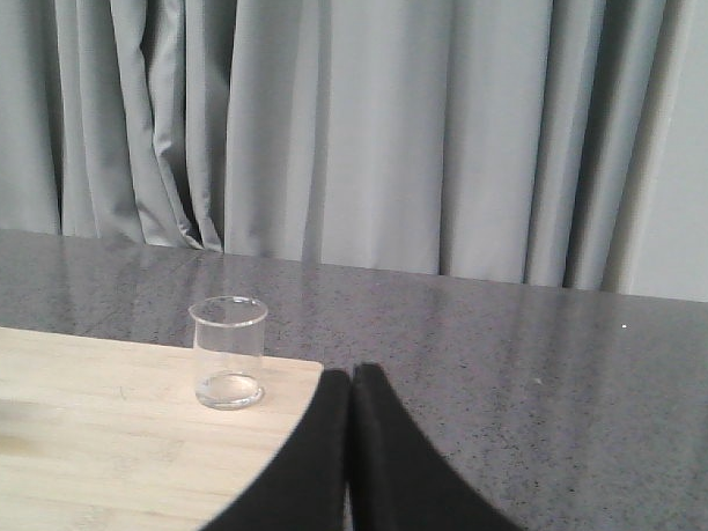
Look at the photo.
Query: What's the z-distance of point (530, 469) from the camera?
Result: About 0.363 metres
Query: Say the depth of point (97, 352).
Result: About 0.433 metres
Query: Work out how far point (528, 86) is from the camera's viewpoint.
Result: About 0.672 metres
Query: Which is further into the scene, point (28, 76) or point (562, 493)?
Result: Point (28, 76)
